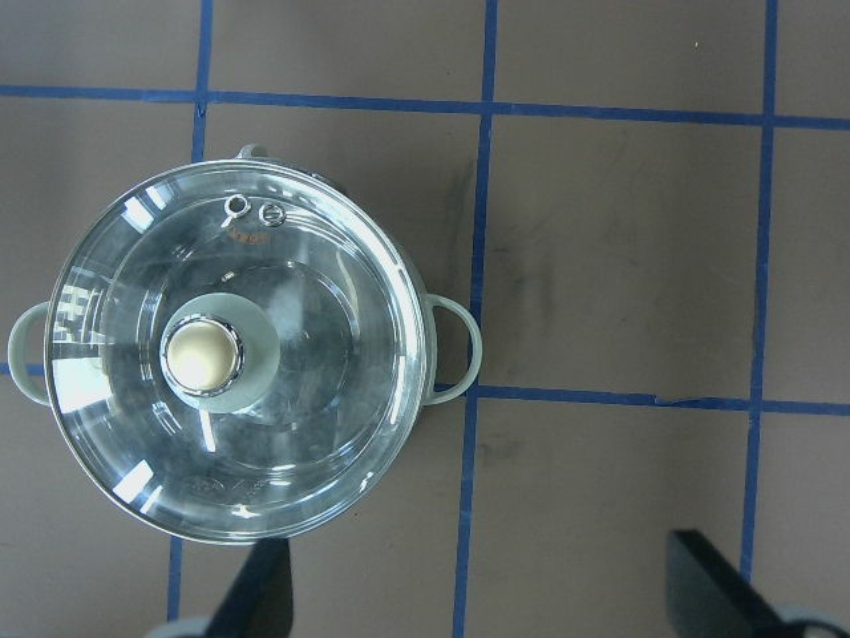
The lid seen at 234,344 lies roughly 21 centimetres from the fingertips.
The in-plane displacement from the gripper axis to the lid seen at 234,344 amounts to 12 centimetres left and 3 centimetres up.
